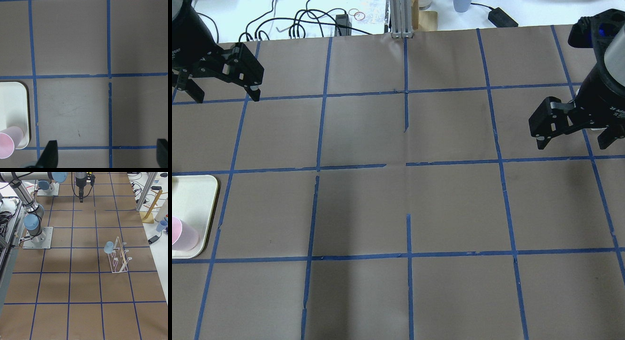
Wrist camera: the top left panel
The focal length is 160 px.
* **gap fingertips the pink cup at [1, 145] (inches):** 17
